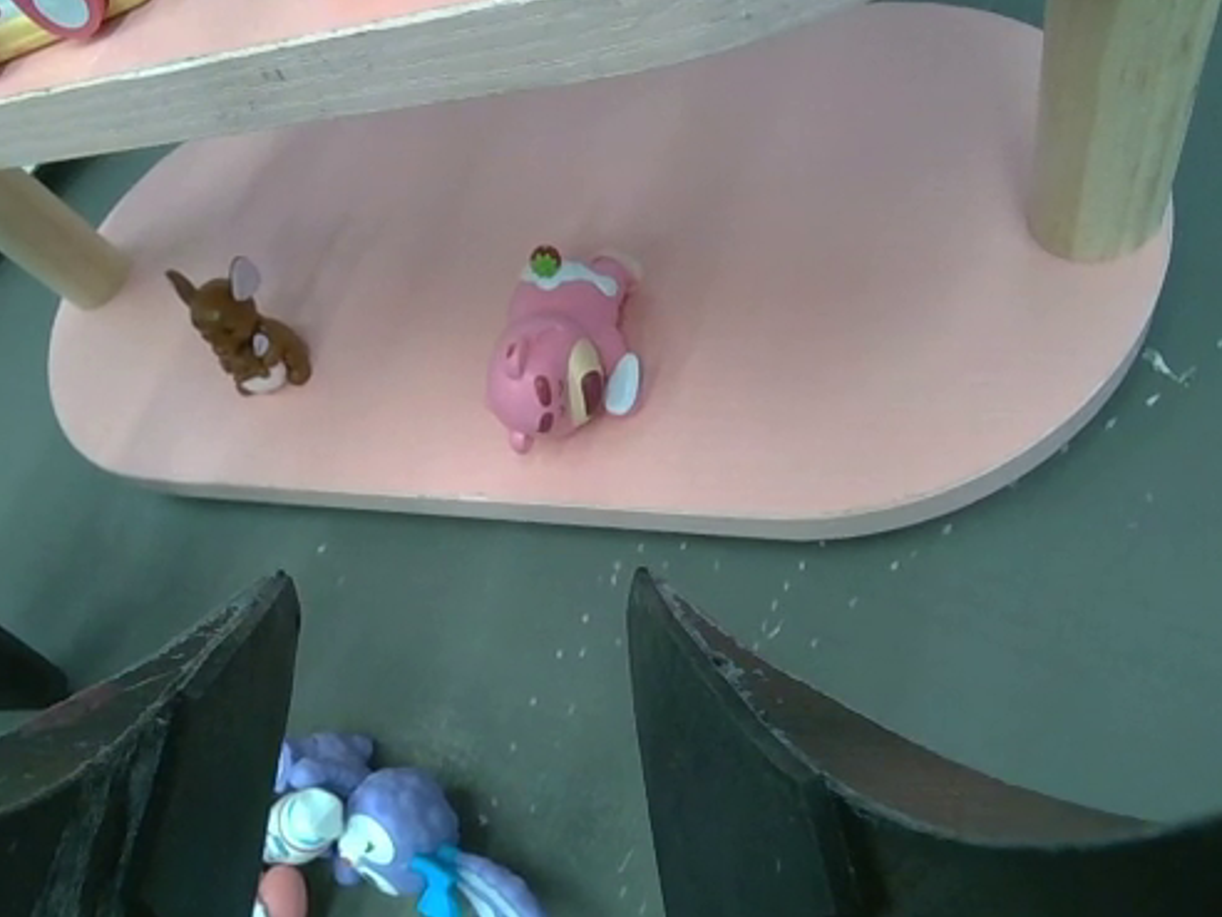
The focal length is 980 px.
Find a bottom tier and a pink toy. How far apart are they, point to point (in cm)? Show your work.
Bottom tier: pixel (865, 349), depth ≈ 25.8 cm
Pink toy: pixel (567, 366), depth ≈ 26.1 cm
Offset across the image ≈ 7.9 cm
Depth offset = 26.1 − 25.8 = 0.3 cm
Distance = √(offset across the image² + depth offset²) = √(7.9² + 0.3²) = 7.9 cm
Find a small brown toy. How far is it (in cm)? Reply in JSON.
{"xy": [257, 349], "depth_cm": 32.5}
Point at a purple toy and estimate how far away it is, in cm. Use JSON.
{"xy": [401, 838], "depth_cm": 25.0}
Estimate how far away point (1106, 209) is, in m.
0.227
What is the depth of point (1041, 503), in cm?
25.1
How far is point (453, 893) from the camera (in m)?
0.251
